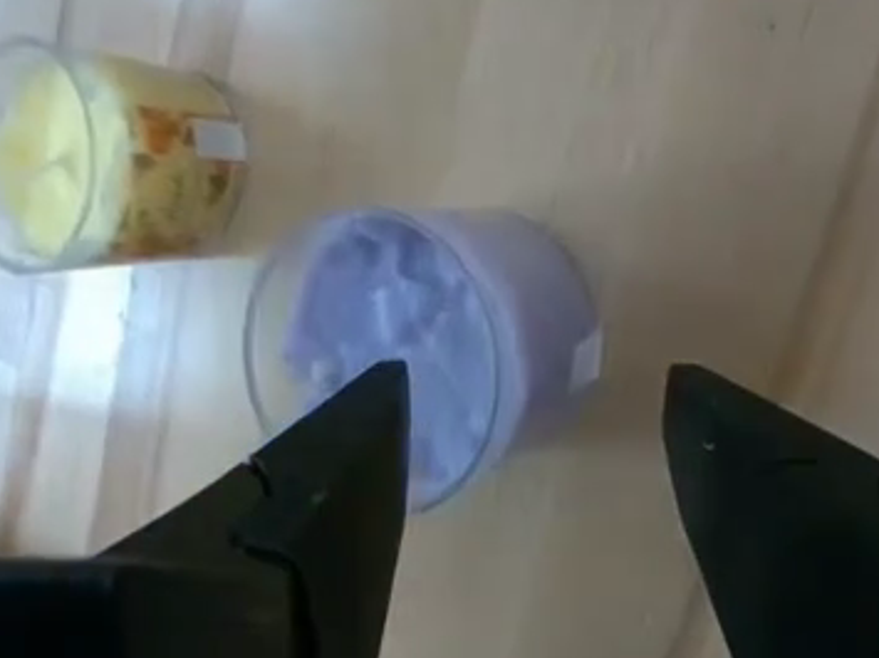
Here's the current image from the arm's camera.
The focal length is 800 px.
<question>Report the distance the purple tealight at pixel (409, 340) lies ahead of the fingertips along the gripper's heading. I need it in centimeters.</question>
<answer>2.4 centimeters</answer>
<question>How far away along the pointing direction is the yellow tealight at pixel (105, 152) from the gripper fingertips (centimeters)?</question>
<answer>6.6 centimeters</answer>
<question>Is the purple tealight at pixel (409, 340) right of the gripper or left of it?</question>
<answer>left</answer>
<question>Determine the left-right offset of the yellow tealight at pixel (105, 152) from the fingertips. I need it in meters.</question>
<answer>left: 0.085 meters</answer>
